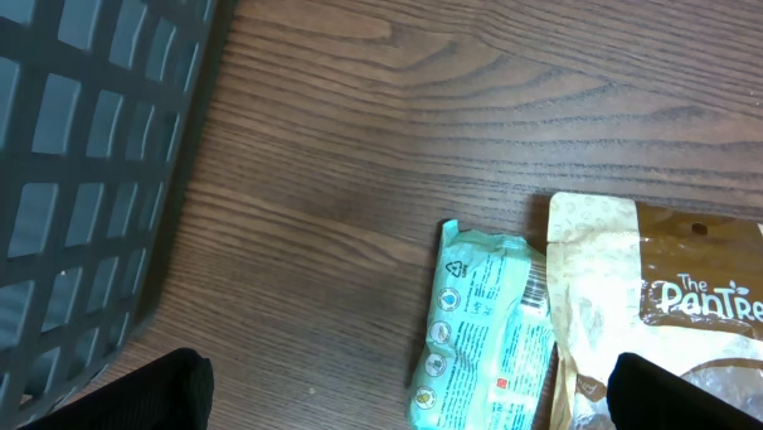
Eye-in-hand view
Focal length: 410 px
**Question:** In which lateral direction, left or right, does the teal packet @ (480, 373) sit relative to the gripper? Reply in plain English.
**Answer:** To line up with the teal packet @ (480, 373), the gripper must shift right.

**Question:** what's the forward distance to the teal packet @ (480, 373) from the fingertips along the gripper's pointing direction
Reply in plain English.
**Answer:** Along the tool axis, the teal packet @ (480, 373) sits beyond the tool tip by 3.8 inches.

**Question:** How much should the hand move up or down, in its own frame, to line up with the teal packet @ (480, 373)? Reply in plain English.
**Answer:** In the end effector frame, the vertical misalignment between the approach axis and the teal packet @ (480, 373) is 3.9 inches down.

